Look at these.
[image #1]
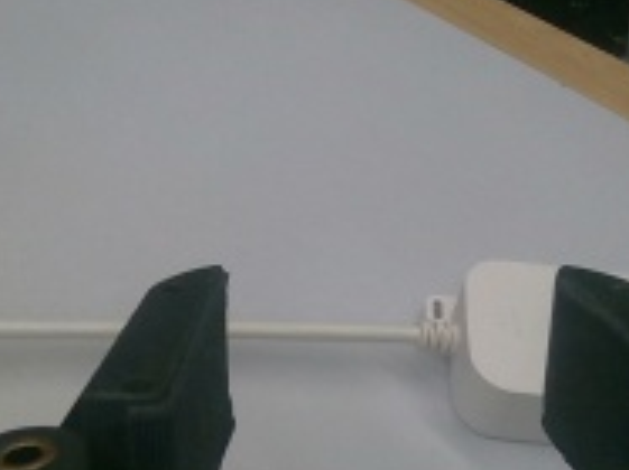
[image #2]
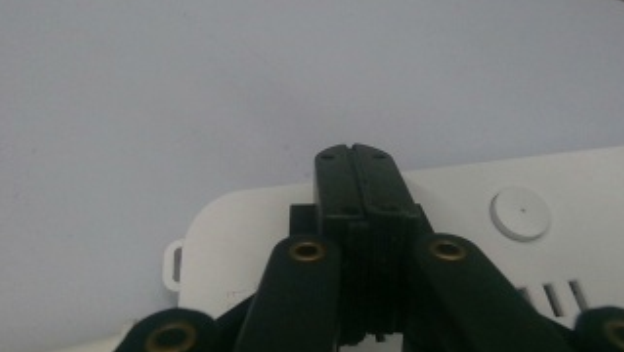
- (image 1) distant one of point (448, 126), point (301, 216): point (448, 126)
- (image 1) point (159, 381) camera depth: 7.3 cm
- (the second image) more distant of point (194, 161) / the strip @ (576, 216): point (194, 161)
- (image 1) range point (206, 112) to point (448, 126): 14.0 cm
